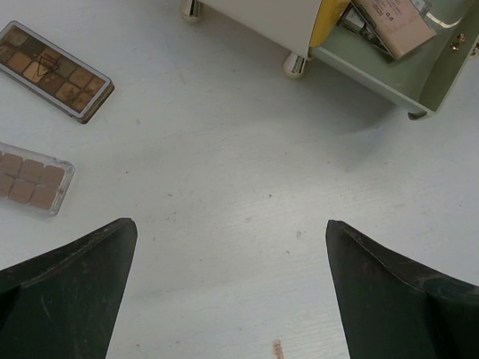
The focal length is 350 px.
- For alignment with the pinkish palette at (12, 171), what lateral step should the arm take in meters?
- The side offset from the fingertips to the pinkish palette at (12, 171) works out to 0.208 metres left.
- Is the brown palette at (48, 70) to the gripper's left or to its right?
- To line up with the brown palette at (48, 70), the gripper must shift left.
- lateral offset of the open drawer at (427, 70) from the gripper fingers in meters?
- With respect to the gripper tips, the lateral displacement of the open drawer at (427, 70) is 0.191 metres right.
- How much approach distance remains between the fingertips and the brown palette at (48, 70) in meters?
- Along where the gripper points, the separation between its tips and the brown palette at (48, 70) is 0.230 metres.
